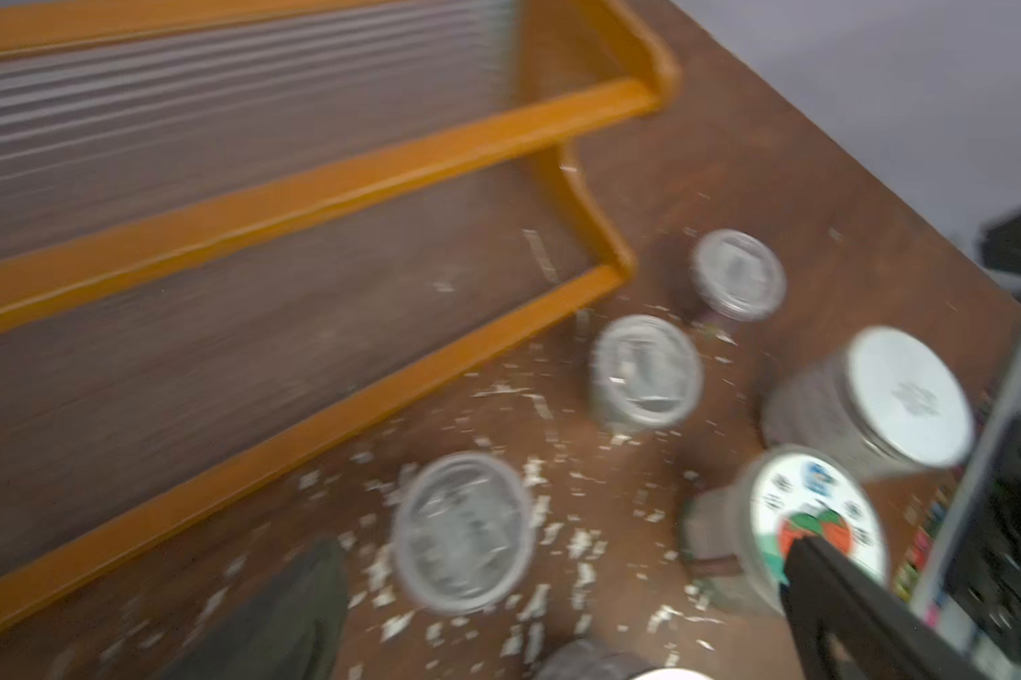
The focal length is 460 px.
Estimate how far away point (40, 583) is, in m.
0.220
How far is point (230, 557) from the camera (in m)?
0.254
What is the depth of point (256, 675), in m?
0.074
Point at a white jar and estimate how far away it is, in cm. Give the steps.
Position in the image: (873, 406)
Edge pixels: (851, 340), (877, 479)
Size in the image = √((877 - 851)² + (479 - 340)²) = 141 px
Physical size ≈ 8.6 cm
Depth = focal length × physical size / size in the image = 460 × 8.6 / 141 = 28.1 cm
